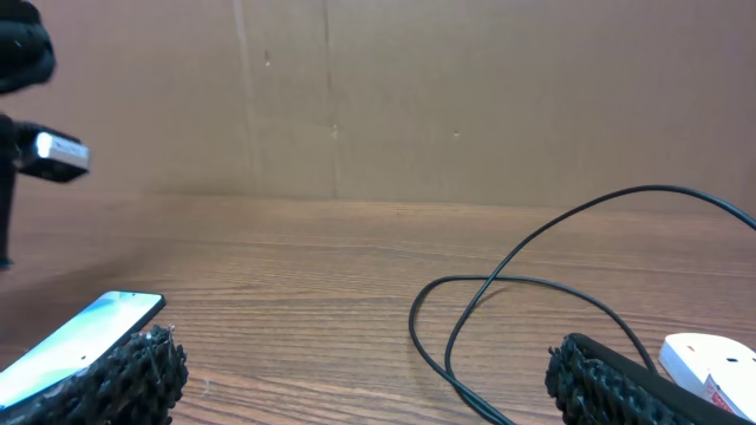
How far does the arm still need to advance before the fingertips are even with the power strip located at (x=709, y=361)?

Around 14.4 cm forward.

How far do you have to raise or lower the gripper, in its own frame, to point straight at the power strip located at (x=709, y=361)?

It's 15.2 cm down in the gripper's frame.

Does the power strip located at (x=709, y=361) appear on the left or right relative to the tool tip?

Easy: right.

